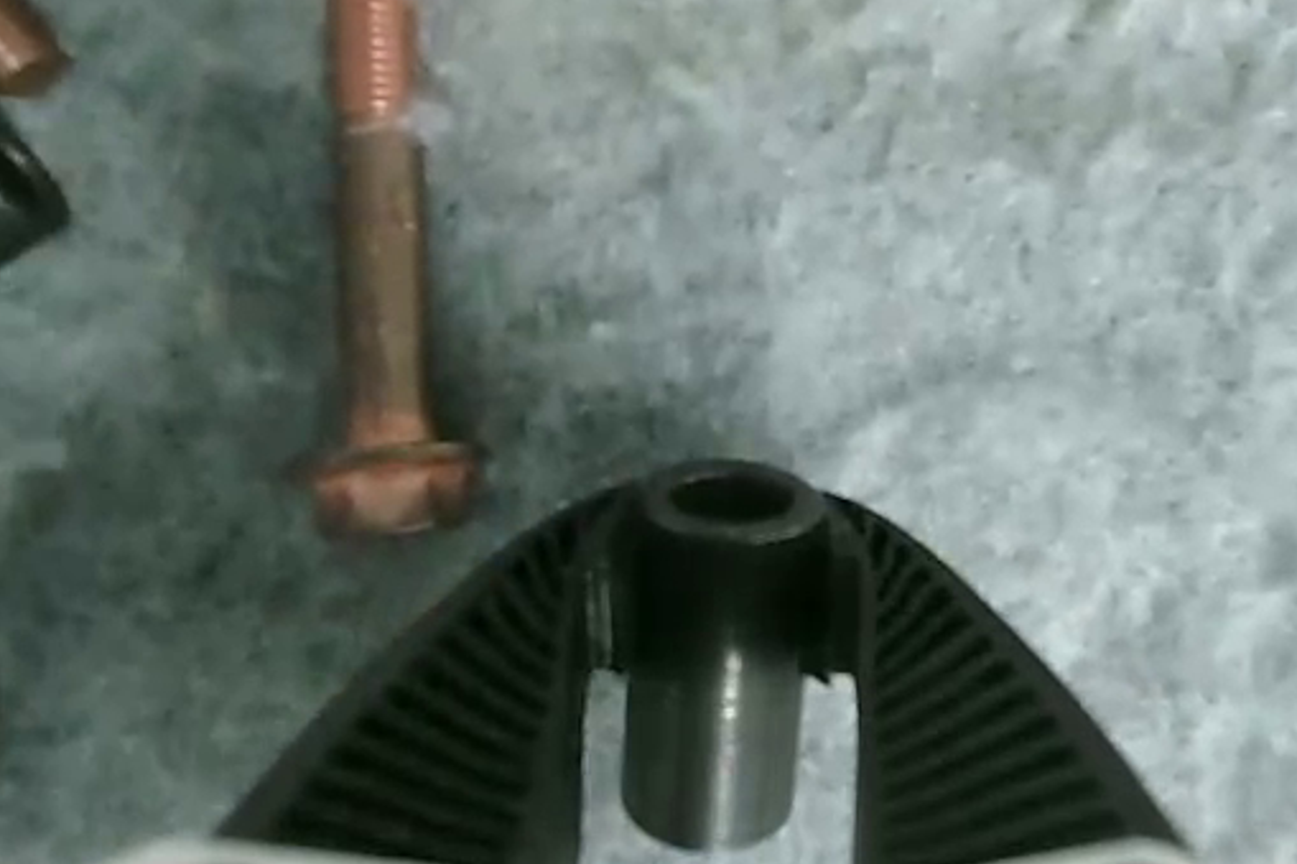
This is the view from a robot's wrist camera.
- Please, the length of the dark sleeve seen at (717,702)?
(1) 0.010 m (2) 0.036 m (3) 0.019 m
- (2) 0.036 m
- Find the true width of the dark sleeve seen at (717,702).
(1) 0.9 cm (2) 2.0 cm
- (2) 2.0 cm
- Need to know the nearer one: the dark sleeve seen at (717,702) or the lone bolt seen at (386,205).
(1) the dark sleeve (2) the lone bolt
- (1) the dark sleeve
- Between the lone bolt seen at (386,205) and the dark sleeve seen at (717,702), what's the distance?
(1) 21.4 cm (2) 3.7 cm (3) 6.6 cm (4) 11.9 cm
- (3) 6.6 cm
